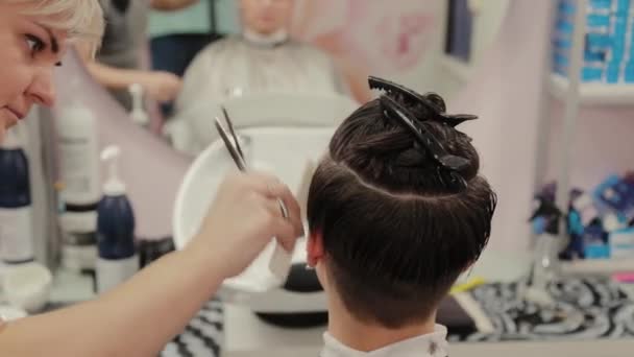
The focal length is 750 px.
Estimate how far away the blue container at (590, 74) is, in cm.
185.6
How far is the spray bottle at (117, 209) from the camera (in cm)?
174.3
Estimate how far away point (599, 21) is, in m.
1.824
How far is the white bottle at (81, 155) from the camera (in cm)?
182.7
